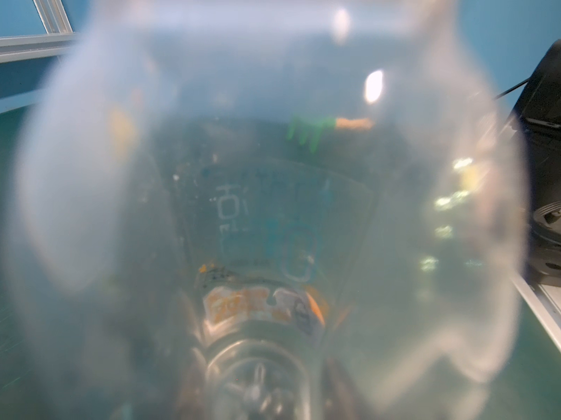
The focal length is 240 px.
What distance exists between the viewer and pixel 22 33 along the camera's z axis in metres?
0.414

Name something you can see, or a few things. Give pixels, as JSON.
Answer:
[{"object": "blurred round bottle", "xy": [263, 181]}]

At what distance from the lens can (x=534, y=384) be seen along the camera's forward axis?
0.430ft

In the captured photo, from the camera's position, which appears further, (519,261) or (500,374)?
(519,261)

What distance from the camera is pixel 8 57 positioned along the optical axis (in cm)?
36.7

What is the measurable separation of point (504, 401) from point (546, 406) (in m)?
0.021

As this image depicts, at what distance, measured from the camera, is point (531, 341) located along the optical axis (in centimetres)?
15.0

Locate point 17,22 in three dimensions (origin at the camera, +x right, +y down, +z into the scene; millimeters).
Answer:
(-465, -311, 405)

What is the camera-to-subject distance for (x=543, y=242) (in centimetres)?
20.1

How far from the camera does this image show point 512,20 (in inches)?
14.71

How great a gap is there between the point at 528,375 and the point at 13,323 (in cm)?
29.2

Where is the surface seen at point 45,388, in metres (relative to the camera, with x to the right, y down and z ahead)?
(-0.114, 0.081, 0.105)

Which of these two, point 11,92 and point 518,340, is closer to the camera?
point 518,340

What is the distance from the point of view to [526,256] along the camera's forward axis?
0.204 m

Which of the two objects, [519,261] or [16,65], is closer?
[519,261]

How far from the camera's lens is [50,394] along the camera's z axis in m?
0.104

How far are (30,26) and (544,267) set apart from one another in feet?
2.586
